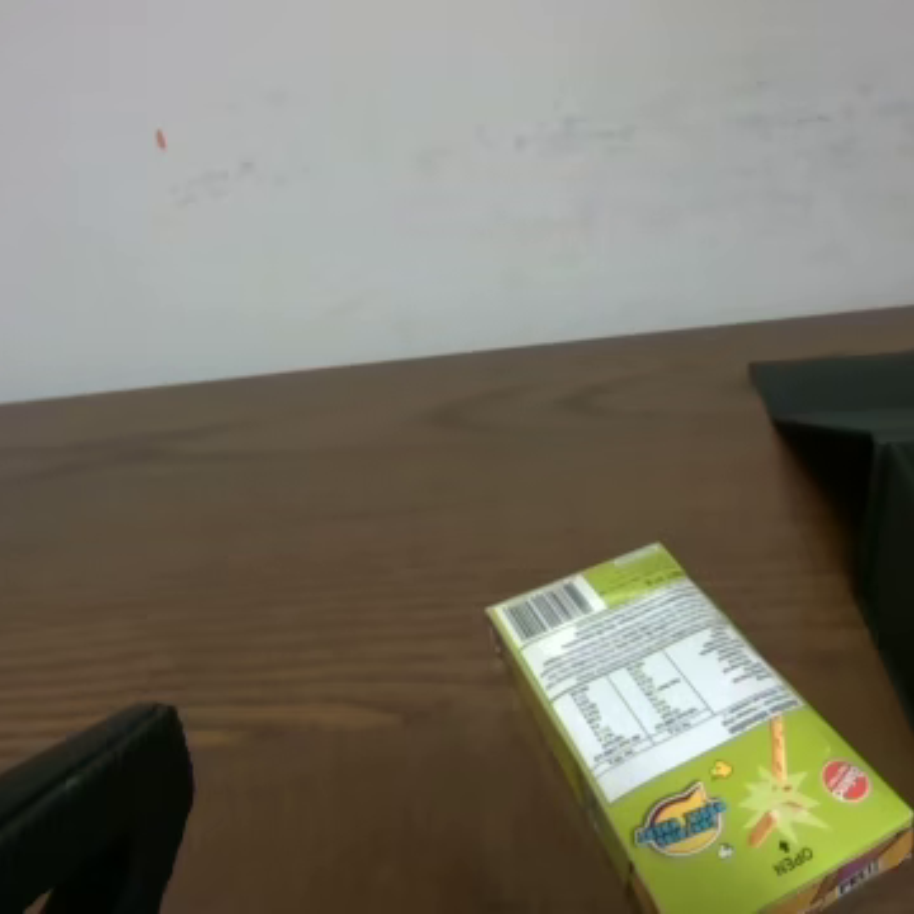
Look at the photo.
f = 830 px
[request] Distance from the end of the fingers to the box at column 747, row 816, please. No need to be exact.
[reply] 17 centimetres
